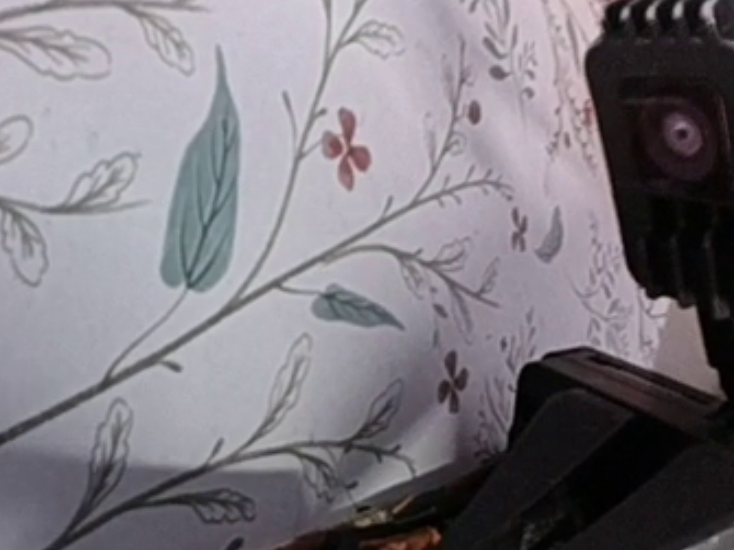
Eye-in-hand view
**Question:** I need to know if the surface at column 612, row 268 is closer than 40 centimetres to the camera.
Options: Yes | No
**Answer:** Yes

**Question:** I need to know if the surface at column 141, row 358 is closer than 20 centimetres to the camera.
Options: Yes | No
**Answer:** Yes

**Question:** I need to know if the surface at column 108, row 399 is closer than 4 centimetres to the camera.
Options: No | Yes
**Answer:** No

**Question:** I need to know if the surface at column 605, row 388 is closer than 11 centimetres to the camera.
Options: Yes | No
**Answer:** No

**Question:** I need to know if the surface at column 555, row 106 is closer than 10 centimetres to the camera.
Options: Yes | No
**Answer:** No

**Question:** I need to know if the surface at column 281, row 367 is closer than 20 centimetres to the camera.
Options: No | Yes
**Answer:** Yes

